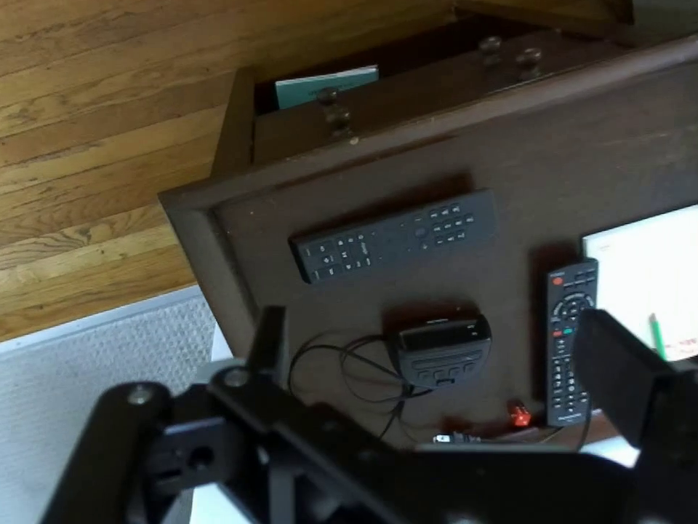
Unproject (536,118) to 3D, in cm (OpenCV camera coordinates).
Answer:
(15.7, -12.0, 45.5)

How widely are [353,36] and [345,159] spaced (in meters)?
0.692

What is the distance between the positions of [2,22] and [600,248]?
104.5 cm

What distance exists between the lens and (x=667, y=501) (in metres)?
0.074

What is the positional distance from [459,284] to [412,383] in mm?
106

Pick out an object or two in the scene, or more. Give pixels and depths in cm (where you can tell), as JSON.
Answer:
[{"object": "pale grey textured carpet", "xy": [70, 364], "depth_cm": 128.1}, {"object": "shallow top drawer", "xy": [430, 100]}, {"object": "white rectangular booklet", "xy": [652, 263], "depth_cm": 54.0}, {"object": "slim black remote", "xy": [398, 236], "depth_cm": 46.5}, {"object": "slim green pencil", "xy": [658, 334], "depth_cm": 58.1}, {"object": "flat teal book", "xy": [305, 88], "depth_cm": 83.3}]

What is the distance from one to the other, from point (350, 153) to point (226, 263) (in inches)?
5.65

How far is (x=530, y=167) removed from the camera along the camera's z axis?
478 mm

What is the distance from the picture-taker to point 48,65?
0.980 meters

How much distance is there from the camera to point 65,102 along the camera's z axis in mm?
1015

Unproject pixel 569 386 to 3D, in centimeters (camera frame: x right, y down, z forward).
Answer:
(23.6, 13.3, 58.2)

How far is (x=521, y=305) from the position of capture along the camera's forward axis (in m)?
0.549

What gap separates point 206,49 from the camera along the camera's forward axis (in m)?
1.002

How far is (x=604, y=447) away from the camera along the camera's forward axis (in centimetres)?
62.4

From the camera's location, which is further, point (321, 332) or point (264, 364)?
point (321, 332)

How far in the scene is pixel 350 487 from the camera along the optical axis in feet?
0.258

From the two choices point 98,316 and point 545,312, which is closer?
point 545,312

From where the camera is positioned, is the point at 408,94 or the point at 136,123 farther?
the point at 136,123
